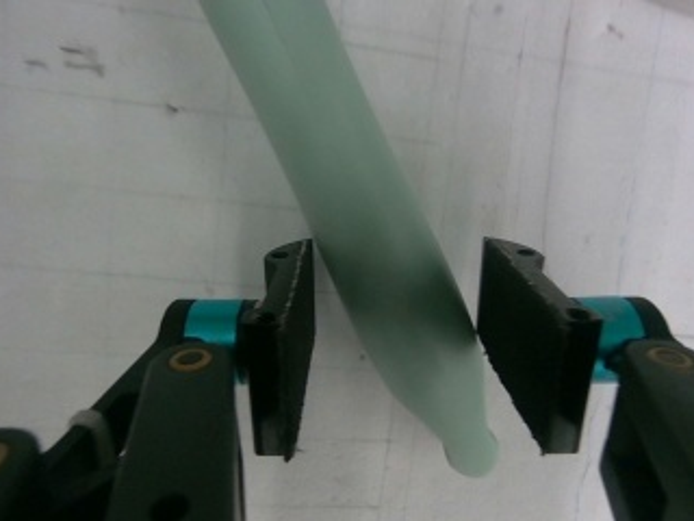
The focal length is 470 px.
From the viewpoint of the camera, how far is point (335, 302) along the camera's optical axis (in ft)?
0.385

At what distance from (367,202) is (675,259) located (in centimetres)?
9.7

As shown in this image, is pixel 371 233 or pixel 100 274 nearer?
pixel 371 233

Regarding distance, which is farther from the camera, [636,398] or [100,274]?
[100,274]

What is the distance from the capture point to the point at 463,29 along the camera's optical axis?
0.365 feet

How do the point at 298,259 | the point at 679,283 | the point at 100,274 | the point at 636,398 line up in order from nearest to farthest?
the point at 636,398
the point at 298,259
the point at 100,274
the point at 679,283

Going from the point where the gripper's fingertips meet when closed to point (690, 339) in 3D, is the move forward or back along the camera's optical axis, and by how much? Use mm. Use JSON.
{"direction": "forward", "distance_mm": 21}

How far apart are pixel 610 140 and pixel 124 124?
0.389 ft

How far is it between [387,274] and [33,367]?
8.7 centimetres

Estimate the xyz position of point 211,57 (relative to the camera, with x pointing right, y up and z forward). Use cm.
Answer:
(-3.0, 4.5, 10.5)

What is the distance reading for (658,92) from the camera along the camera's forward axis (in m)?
0.120

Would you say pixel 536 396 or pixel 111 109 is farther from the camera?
pixel 111 109

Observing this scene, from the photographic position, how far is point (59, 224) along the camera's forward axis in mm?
106

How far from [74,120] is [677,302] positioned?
0.527 feet

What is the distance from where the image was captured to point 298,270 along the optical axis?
81mm

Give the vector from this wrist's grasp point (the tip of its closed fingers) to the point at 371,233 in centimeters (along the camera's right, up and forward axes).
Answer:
(-0.5, 1.1, -2.7)

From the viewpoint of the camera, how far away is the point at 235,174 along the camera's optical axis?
11.0 cm

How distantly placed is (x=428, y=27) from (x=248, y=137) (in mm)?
50

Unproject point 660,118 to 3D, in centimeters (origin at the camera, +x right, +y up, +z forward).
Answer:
(8.2, 3.7, 12.2)

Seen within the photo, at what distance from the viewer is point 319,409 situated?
0.397 ft

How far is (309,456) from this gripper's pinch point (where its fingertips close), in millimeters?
50

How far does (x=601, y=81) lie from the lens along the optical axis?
11.8cm

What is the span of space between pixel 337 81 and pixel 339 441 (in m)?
0.088

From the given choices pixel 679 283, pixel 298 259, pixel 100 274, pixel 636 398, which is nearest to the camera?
pixel 636 398

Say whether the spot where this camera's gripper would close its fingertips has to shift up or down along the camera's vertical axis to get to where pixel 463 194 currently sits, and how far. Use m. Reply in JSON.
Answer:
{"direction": "up", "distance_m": 0.023}

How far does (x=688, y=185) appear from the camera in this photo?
0.126 meters

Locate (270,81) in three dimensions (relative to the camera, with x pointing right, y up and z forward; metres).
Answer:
(-0.014, 0.034, 0.088)
